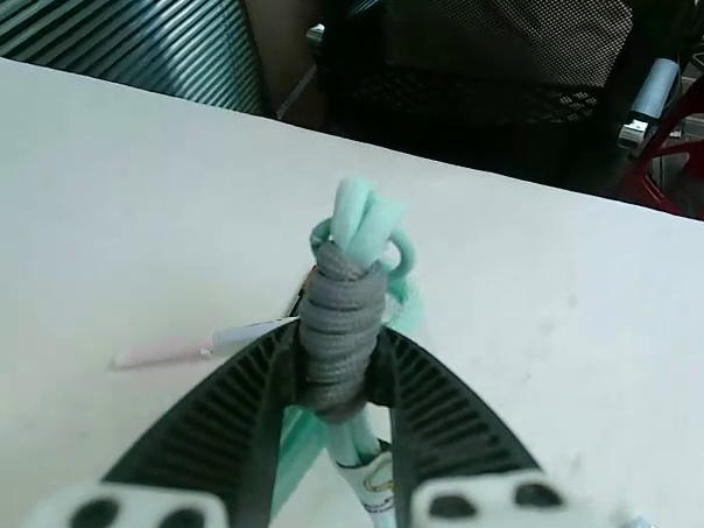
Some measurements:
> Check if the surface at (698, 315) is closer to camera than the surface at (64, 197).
Yes
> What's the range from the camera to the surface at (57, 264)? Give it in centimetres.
45.1 centimeters
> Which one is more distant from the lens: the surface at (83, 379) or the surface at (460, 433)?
The surface at (83, 379)
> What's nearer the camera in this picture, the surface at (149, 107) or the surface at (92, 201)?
The surface at (92, 201)
